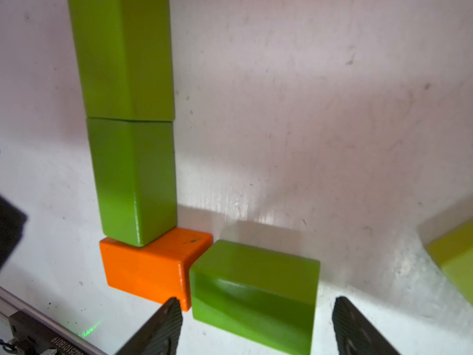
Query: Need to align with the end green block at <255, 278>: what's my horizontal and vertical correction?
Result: 0.003 m left, then 0.007 m up
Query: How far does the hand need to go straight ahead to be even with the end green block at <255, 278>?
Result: Roughly 0.009 m
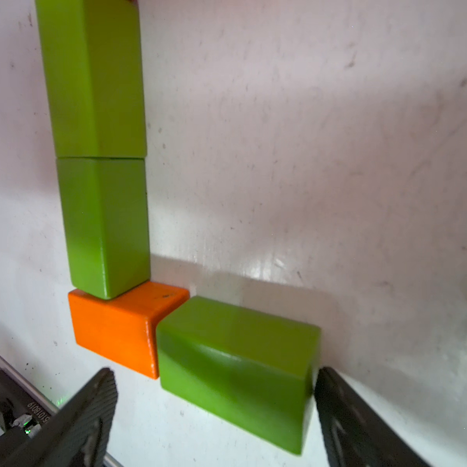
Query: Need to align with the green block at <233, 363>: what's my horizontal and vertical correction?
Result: 0.004 m right, then 0.007 m up
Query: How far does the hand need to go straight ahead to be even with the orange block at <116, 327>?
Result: Roughly 0.031 m
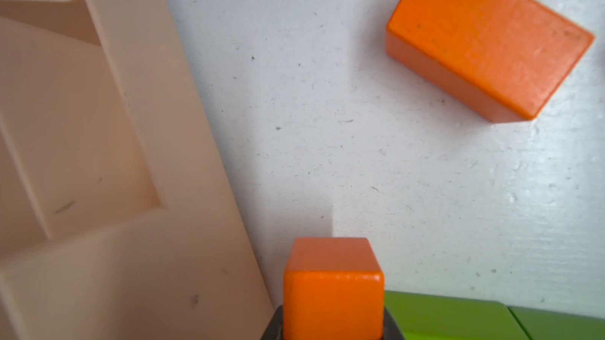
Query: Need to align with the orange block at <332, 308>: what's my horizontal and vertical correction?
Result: 0.001 m right, then 0.023 m up
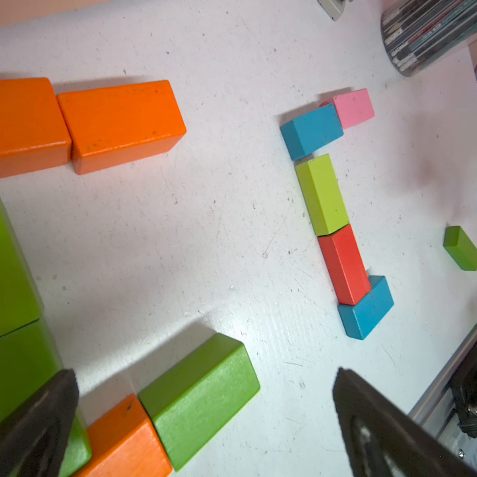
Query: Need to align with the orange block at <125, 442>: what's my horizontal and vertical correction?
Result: 0.034 m left, then 0.041 m down
